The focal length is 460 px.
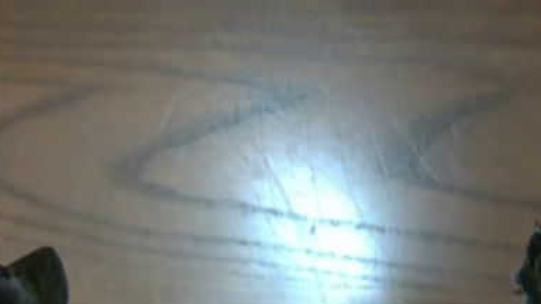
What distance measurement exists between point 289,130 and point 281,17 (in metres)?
0.050

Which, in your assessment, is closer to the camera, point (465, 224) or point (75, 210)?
point (465, 224)

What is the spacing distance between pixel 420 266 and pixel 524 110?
0.279 feet

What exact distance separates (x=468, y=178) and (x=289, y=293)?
0.106m

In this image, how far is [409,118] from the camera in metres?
0.194

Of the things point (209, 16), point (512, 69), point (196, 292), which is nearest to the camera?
point (512, 69)

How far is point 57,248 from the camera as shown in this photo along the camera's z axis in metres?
0.270

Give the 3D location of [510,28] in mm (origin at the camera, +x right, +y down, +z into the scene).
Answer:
(93, -48, 172)

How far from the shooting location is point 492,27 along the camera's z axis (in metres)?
0.173

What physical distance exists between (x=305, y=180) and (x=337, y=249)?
1.50 inches

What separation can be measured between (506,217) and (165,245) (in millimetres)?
168

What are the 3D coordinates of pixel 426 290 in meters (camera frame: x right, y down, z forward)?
(0.074, 0.066, 0.219)

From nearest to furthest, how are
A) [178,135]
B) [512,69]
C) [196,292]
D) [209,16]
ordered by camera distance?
[512,69] → [209,16] → [178,135] → [196,292]

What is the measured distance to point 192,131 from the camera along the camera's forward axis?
22.2cm

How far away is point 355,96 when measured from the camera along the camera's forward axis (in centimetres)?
19.6

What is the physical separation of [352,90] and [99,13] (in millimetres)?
124

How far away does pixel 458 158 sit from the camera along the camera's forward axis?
0.635 ft

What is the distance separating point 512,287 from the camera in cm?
20.7

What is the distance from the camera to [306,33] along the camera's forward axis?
0.631ft

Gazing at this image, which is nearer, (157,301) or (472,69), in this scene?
(472,69)

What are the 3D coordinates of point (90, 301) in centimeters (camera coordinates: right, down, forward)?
(-10.6, 8.9, 27.8)

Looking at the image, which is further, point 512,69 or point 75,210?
point 75,210

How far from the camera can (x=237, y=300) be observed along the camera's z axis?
0.815 ft
